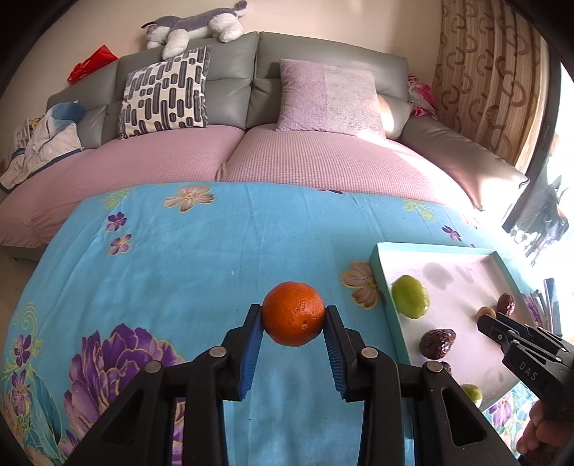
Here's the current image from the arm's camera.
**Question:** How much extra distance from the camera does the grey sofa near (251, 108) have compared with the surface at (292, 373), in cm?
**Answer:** 61.2 centimetres.

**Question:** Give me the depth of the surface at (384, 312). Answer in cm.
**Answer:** 22.7 centimetres.

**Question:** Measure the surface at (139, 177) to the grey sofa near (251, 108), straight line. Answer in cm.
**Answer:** 61.2 centimetres.

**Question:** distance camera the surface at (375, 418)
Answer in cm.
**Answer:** 4.4 centimetres.

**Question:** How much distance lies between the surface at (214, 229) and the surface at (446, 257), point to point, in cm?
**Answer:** 35.3 centimetres.

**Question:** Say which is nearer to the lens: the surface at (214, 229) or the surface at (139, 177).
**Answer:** The surface at (214, 229).

